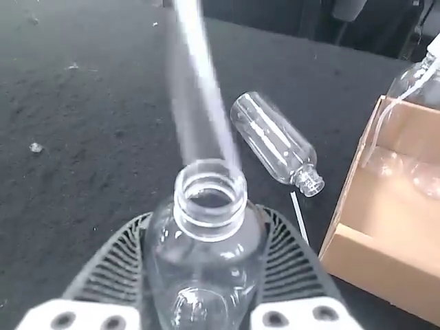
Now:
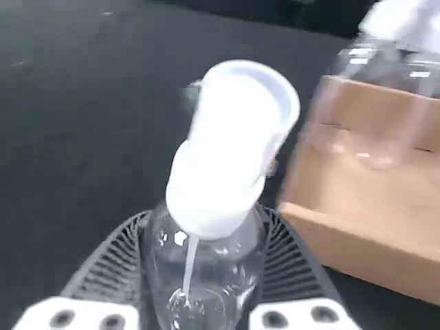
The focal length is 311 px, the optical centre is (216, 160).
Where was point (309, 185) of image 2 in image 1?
[358, 207]
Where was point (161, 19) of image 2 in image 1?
[210, 32]
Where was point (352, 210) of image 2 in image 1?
[403, 236]
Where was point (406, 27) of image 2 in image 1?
out of view
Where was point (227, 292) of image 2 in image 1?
moved
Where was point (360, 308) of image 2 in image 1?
out of view
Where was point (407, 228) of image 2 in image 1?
out of view
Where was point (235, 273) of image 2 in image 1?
moved
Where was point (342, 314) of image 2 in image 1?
on the gripper
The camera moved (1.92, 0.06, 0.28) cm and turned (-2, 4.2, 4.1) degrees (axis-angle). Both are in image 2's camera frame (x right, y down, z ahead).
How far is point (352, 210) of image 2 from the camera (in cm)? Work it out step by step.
Same point in image 1: (403, 236)
Lens distortion: small
Without the rotation = (403, 236) rotated by (2, -4.2, -4.1) degrees = (376, 210)
Parallax in x = 376 − 352 = 24 px
Pixels from centre = 376 − 216 = 160 px
Depth = (focal length × move right − pixels from centre × move ahead) / parallax = (311 × 1.92 − 160 × 0.28) / 24 = (597.12 − 44.8) / 24 = 552.32 / 24 = 23.0 cm
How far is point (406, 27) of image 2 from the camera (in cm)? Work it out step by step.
Same point in image 1: out of view, so can't triangulate
Depth by eye ≈ 20.3 cm
